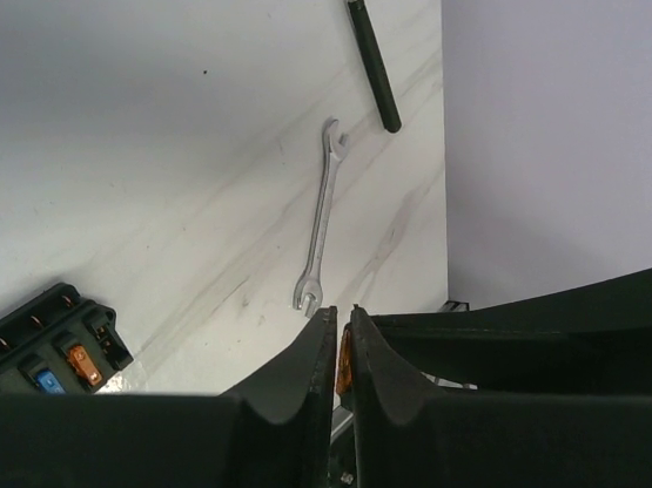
Question: What's the depth to the spot at pixel (60, 165)?
Answer: In this image, the depth of the spot at pixel (60, 165) is roughly 22.5 cm.

Question: Give the depth of the spot at pixel (337, 428) relative to the camera.
Answer: The camera is separated from the spot at pixel (337, 428) by 43.6 cm.

Question: How far does the spot at pixel (441, 38) lie from the point of view of this shot?
Answer: Along the camera's viewing axis, the spot at pixel (441, 38) is 60.7 cm out.

Question: What's the distance between the spot at pixel (441, 38) and the spot at pixel (447, 222)?
Answer: The real-world distance between the spot at pixel (441, 38) and the spot at pixel (447, 222) is approximately 25.1 cm.

